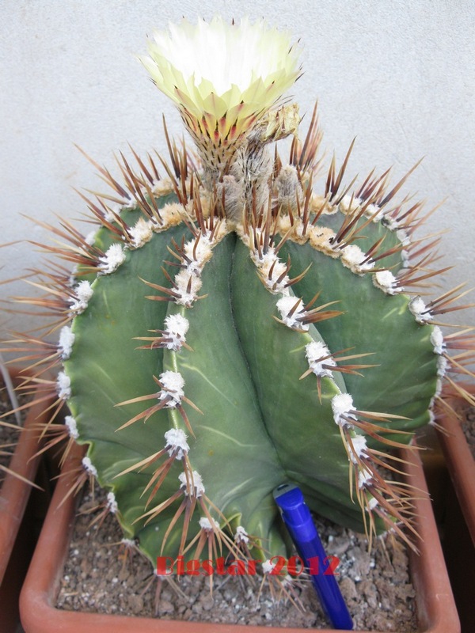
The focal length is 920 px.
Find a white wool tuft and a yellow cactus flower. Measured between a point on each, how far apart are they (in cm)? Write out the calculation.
White wool tuft: at (172, 388), depth: about 44.4 cm
Yellow cactus flower: at (222, 75), depth: about 44.8 cm
Gap in the image plane: about 15.3 cm
Depth gap = 44.8 - 44.4 = 0.4 cm
Straight-line distance = sqrt(gap in the image plane^2 + depth gap^2) = sqrt(15.3^2 + 0.4^2) = 15.3 cm
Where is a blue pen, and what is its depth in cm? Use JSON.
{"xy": [310, 551], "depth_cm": 51.2}
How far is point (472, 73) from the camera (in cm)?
63.1
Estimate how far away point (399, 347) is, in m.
0.50
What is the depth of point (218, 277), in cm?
47.8
